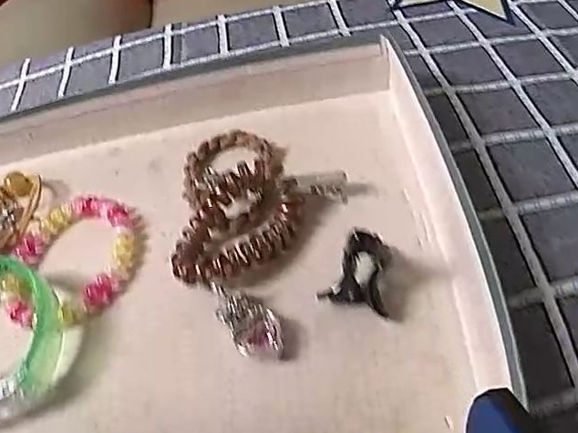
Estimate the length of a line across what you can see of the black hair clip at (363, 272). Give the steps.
Physical size ≈ 2.6 cm
Endpoints: (355, 303), (375, 235)
Size in pixels = sqrt((375 - 355)^2 + (303 - 235)^2) = 71 px
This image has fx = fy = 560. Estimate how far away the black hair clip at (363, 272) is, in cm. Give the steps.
Distance = focal length * physical size / size in pixels = 560 * 2.6 / 71 = 20.5 cm
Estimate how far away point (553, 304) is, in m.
0.180
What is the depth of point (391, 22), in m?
0.327
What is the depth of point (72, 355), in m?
0.215
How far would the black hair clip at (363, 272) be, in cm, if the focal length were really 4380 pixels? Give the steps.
Distance = focal length * physical size / size in pixels = 4380 * 2.6 / 71 = 160.4 cm
